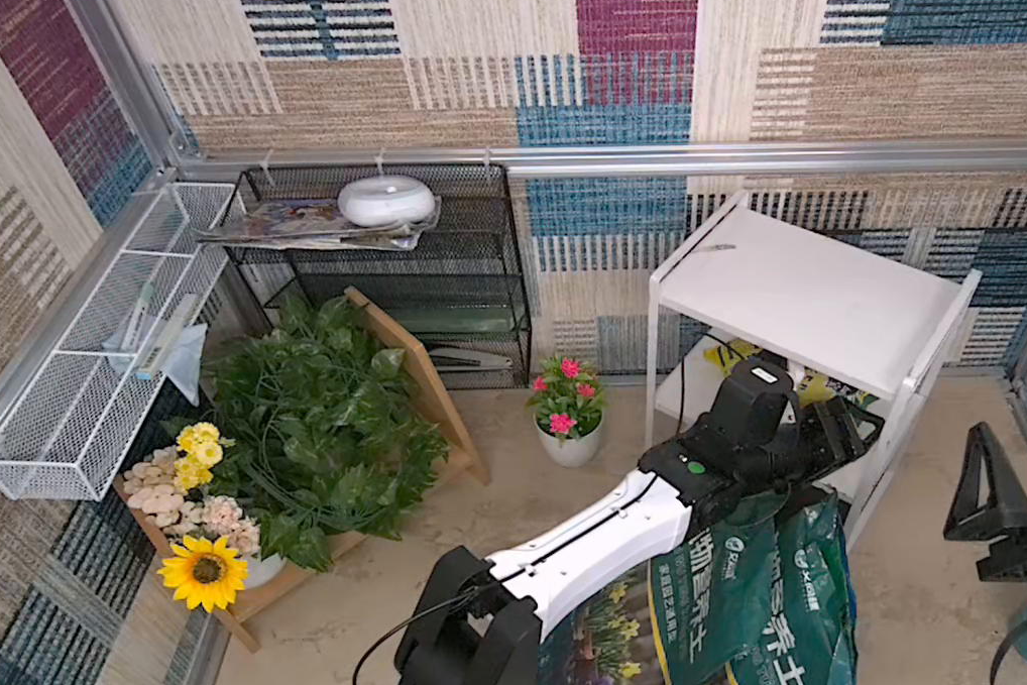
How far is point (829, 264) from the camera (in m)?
0.877
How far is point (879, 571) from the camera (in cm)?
101.1
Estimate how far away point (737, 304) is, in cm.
82.0
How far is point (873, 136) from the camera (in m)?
0.960
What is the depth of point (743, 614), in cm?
67.7
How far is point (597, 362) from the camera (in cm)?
124.5
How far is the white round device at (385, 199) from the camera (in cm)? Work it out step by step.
Real size ≈ 11.5 cm
Endpoints: (335, 199), (435, 199)
Size in pixels = 435 − 335 = 100 px
Focal length ≈ 770 px
Distance from the camera = focal length × real size ÷ size in pixels = 770 × 11.5 ÷ 100 = 88.5 cm
